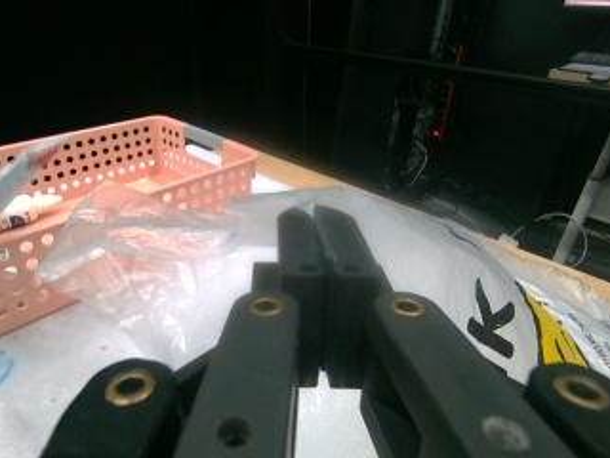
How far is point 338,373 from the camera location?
0.273 ft

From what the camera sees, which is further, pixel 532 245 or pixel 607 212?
pixel 532 245

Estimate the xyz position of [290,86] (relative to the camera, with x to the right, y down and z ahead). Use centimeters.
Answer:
(-5.4, -51.2, 149.2)

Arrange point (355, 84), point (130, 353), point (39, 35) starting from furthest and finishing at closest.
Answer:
point (355, 84), point (39, 35), point (130, 353)

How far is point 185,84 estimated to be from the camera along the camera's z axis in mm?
1409

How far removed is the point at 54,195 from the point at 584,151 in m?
1.678

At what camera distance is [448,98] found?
1924 millimetres

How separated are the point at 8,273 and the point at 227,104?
4.478 feet

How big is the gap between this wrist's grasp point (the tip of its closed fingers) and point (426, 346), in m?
0.054

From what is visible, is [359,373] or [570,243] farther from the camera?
[570,243]

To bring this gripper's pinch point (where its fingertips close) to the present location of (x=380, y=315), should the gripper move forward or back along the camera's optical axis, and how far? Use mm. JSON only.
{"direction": "back", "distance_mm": 43}

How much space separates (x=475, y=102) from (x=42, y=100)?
1.649 m

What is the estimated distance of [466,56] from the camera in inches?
72.83

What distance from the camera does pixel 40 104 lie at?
1039 millimetres

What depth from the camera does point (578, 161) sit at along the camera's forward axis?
5.077 feet

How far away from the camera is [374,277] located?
0.263ft

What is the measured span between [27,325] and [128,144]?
0.944 ft

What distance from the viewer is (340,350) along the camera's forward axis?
0.270 ft

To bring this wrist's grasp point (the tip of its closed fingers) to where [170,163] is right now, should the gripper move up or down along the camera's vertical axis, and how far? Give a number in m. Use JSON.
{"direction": "up", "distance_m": 0.096}

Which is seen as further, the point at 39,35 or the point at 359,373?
the point at 39,35

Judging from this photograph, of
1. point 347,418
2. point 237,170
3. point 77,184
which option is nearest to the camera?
point 347,418

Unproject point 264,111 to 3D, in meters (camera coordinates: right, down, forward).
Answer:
(-0.152, -0.429, 1.510)

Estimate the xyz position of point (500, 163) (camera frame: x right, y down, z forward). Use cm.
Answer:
(82.1, -27.8, 179.8)

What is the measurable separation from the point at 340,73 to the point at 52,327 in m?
1.255

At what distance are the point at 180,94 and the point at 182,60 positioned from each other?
0.112 meters

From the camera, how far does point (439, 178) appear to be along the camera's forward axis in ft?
6.657

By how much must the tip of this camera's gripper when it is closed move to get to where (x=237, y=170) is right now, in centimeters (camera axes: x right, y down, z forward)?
(-7.1, -6.5, 30.5)
